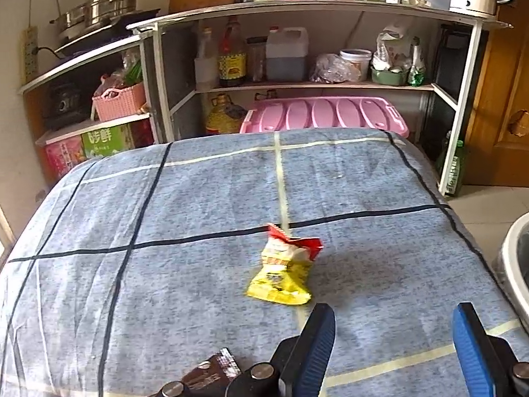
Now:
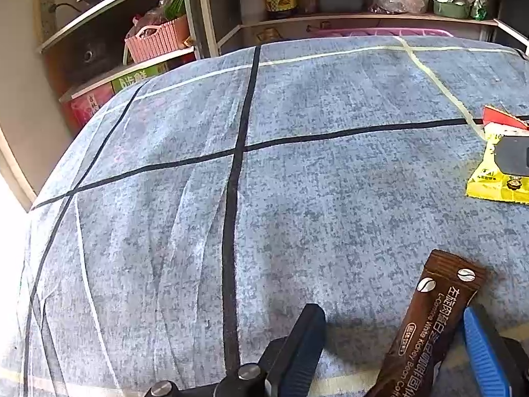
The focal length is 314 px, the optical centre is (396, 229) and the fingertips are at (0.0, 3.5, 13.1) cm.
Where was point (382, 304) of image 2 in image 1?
[171, 360]
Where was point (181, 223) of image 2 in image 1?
[91, 296]
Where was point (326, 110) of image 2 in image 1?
[188, 217]
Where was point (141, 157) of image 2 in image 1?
[77, 241]
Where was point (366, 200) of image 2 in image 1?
[182, 295]
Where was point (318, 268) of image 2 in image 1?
[147, 334]
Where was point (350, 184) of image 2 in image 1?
[176, 283]
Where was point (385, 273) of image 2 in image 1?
[178, 343]
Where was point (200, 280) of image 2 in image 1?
[95, 332]
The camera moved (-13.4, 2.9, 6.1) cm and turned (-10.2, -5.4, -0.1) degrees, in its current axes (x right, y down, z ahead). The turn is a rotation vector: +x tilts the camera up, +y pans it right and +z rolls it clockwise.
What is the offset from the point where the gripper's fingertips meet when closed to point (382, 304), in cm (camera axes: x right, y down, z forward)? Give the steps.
In image 1: (171, 360)
Lens distortion: too large to triangulate
Estimated depth ≈ 12.8 cm
Right of the camera = (x - centre x) * depth / focal length = (382 - 396) * 12.8 / 314 = -0.6 cm
Down from the camera = (y - centre y) * depth / focal length = (304 - 229) * 12.8 / 314 = 3.1 cm
From the fingertips = (right, down, depth) - fingertips = (-0.6, 3.1, 12.8) - (0.0, 3.5, 13.1) = (-0.6, -0.4, -0.3) cm
If I closed now, would that point be between the fingertips? yes
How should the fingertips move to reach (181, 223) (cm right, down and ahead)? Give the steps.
In image 1: (91, 296)
Lens distortion: too large to triangulate
Estimated depth ≈ 14.4 cm
Right of the camera ≈ -11.9 cm
Down from the camera ≈ -0.3 cm
From the fingertips = (right, down, depth) - fingertips = (-11.9, -0.3, 14.4) - (0.0, 3.5, 13.1) = (-11.9, -3.8, 1.3) cm
If I closed now, would that point be between the fingertips? no
